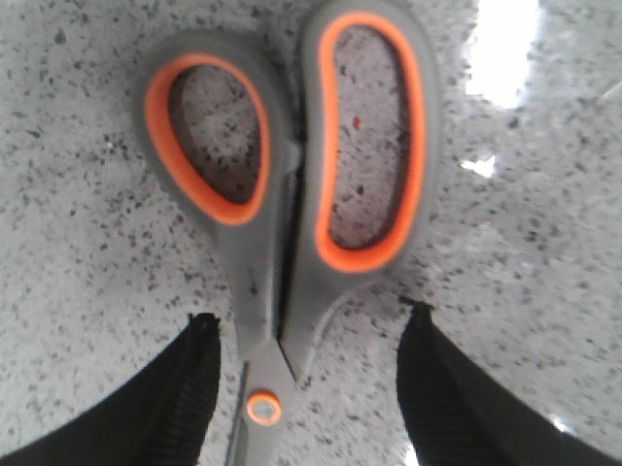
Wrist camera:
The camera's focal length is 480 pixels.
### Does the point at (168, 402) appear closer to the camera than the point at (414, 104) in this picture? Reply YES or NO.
YES

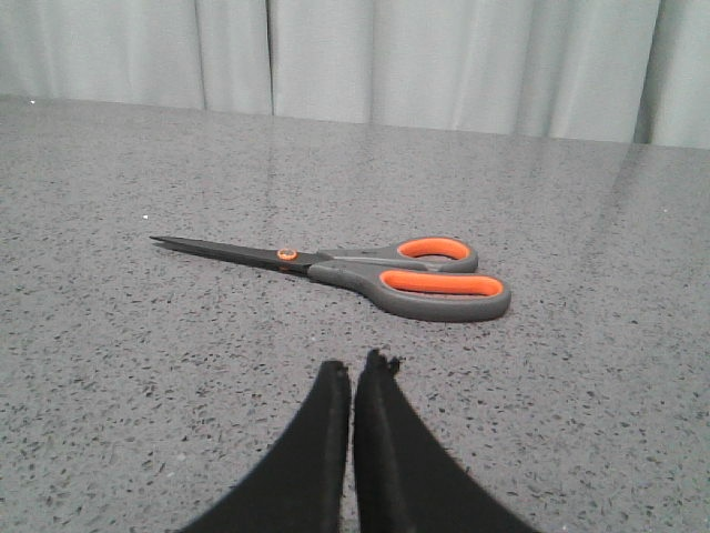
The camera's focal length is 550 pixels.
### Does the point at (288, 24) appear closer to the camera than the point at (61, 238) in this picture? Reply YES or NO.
NO

